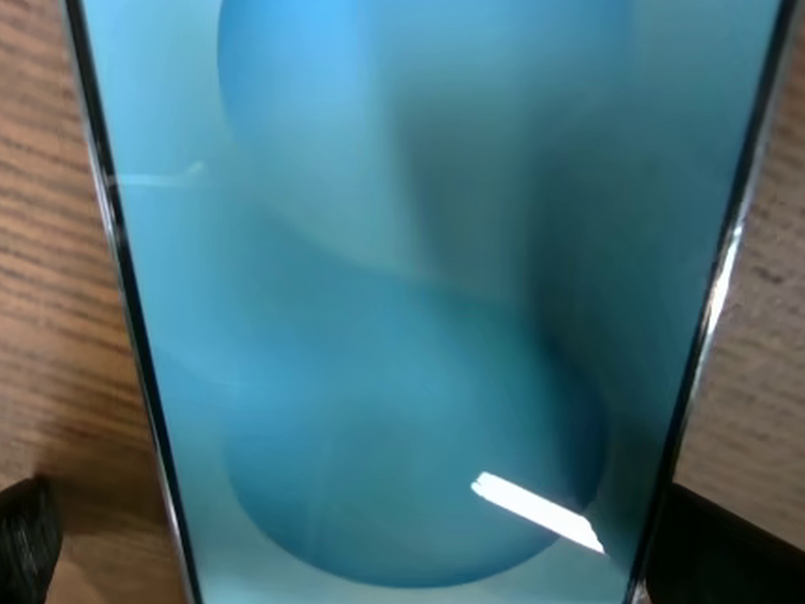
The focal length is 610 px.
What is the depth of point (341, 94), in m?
0.064
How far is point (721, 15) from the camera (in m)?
0.061
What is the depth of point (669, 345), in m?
0.077
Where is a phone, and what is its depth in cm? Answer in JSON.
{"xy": [425, 150], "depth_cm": 6.6}
